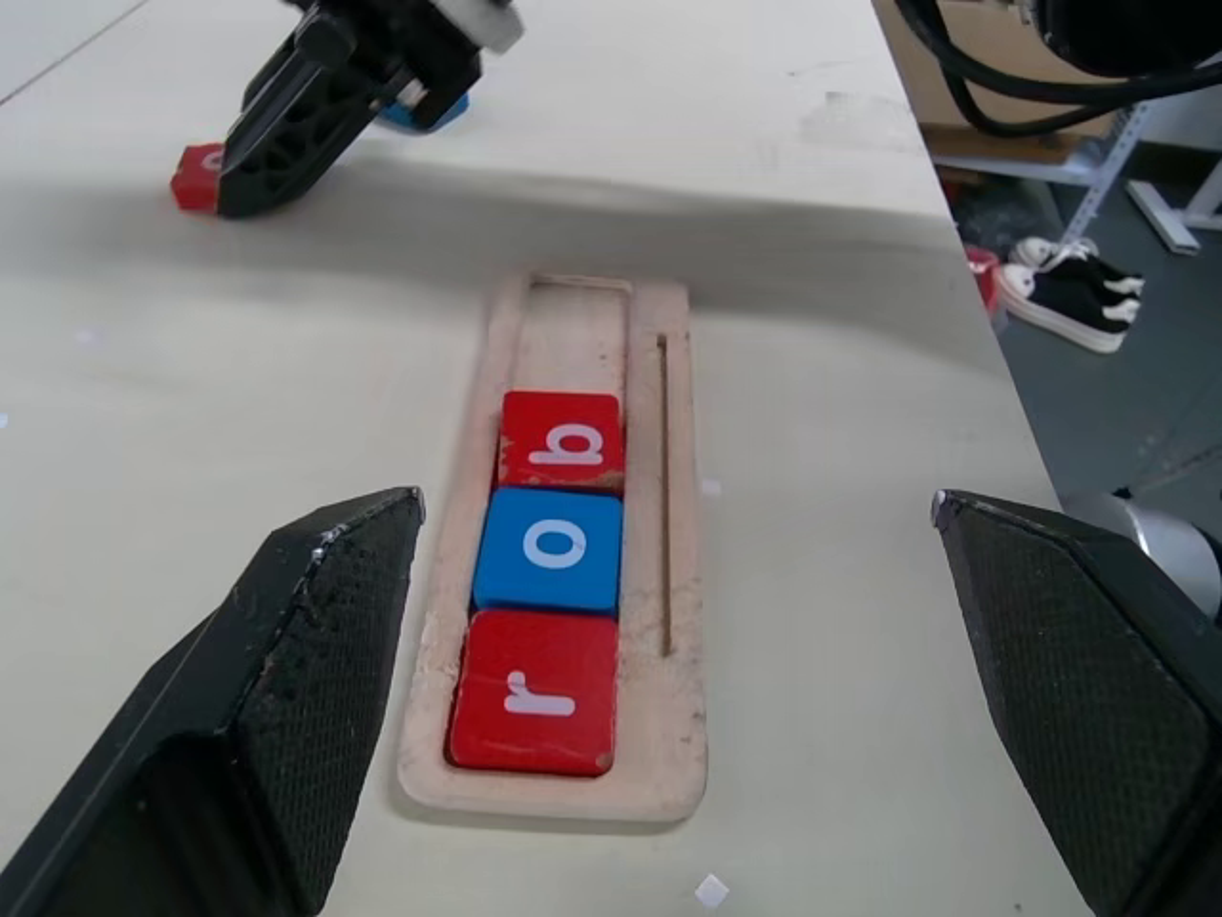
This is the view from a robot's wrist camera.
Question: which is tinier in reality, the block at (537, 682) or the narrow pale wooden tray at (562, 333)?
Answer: block

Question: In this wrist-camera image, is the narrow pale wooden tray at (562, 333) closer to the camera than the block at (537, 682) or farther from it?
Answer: farther

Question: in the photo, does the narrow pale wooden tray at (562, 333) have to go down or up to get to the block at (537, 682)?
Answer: down

